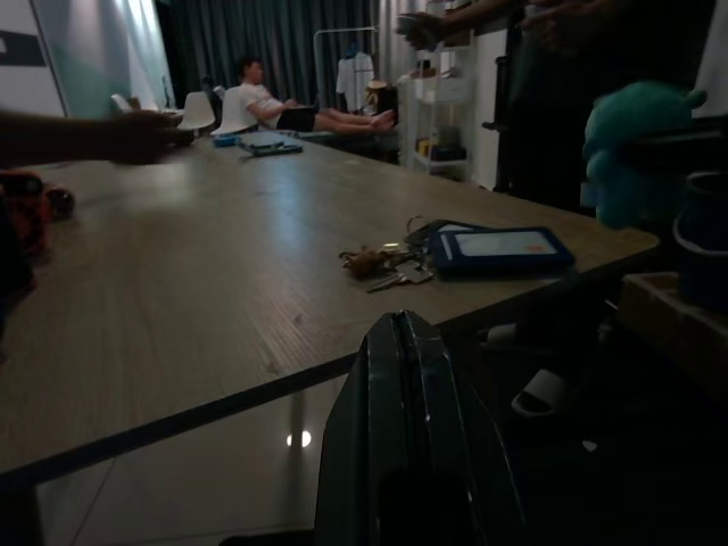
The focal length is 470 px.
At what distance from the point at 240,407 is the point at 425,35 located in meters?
1.288

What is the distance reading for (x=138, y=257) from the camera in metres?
0.514

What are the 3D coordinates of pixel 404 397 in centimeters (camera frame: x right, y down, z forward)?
(0.6, 2.0, 7.6)

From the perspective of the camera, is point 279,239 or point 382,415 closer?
point 382,415

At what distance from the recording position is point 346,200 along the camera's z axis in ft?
2.310

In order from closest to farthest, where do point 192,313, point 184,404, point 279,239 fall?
point 184,404, point 192,313, point 279,239

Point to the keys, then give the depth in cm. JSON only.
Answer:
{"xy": [387, 264], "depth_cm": 45.8}

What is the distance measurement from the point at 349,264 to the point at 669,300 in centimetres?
112.9

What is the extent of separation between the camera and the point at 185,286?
0.437m

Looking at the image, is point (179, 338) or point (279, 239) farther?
point (279, 239)

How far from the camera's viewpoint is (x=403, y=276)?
0.433m

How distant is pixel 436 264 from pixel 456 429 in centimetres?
37.4

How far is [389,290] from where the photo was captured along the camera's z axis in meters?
0.413

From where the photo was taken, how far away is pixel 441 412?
0.238ft

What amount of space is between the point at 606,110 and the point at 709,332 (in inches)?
38.82

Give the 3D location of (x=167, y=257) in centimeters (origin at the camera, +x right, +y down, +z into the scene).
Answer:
(-22.0, -1.8, 51.0)

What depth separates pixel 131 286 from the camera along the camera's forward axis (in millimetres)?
442

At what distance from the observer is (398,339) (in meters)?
0.092
